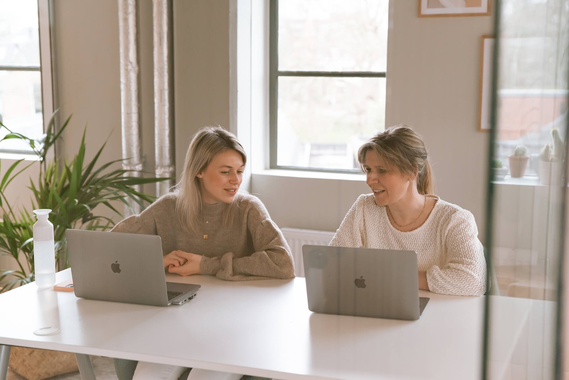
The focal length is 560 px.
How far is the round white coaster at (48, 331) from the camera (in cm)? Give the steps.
Endpoints: (33, 332), (59, 330)
Physical span ≈ 5.6 cm
Span in pixels = √((59 − 33)² + (332 − 330)²) = 26 px
Distance = focal length × physical span ÷ span in pixels = 560 × 5.6 ÷ 26 = 120.6 cm
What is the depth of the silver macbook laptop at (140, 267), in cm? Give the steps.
Endpoints: (71, 276), (200, 285)
Physical span ≈ 30.4 cm
Span in pixels = √((200 − 71)² + (285 − 276)²) = 129 px
Distance = focal length × physical span ÷ span in pixels = 560 × 30.4 ÷ 129 = 132.0 cm
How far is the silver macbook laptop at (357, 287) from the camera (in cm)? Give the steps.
Endpoints: (306, 291), (428, 299)
Physical span ≈ 25.6 cm
Span in pixels = √((428 − 306)² + (299 − 291)²) = 122 px
Distance = focal length × physical span ÷ span in pixels = 560 × 25.6 ÷ 122 = 117.5 cm
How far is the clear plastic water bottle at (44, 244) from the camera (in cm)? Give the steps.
Endpoints: (42, 209), (45, 288)
Physical span ≈ 21.0 cm
Span in pixels = √((45 − 42)² + (288 − 209)²) = 79 px
Distance = focal length × physical span ÷ span in pixels = 560 × 21.0 ÷ 79 = 148.9 cm
